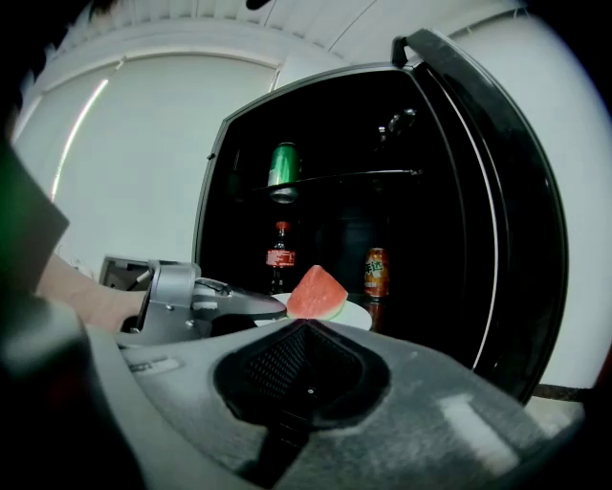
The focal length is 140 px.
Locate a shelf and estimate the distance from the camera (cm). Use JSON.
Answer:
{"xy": [335, 178], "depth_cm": 18.2}

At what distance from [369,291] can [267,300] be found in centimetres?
24.8

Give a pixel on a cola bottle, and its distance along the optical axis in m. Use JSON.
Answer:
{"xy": [278, 259], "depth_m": 0.265}

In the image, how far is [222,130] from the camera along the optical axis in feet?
0.71

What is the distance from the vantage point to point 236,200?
244mm

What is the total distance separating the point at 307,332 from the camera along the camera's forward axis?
98 millimetres

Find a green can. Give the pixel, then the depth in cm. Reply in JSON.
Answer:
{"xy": [282, 166], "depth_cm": 24.4}

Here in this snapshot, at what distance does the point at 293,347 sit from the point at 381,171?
20.3 centimetres

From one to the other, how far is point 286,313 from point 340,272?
26.8cm

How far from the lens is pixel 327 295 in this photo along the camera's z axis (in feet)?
0.50

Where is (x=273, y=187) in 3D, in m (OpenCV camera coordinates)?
(-0.052, -0.093, 0.218)

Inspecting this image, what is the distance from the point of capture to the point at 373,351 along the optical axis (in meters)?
0.06

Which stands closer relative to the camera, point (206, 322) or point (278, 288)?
point (206, 322)

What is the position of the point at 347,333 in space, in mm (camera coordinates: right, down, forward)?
(25, 53, 78)

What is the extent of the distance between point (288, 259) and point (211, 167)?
219 mm

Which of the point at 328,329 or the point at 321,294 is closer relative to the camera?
the point at 328,329

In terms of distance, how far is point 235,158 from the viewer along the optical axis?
23.4 centimetres

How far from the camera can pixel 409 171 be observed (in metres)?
0.14

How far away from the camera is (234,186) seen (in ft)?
0.78

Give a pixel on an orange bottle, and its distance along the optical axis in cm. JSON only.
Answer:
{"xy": [375, 273], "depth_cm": 29.7}
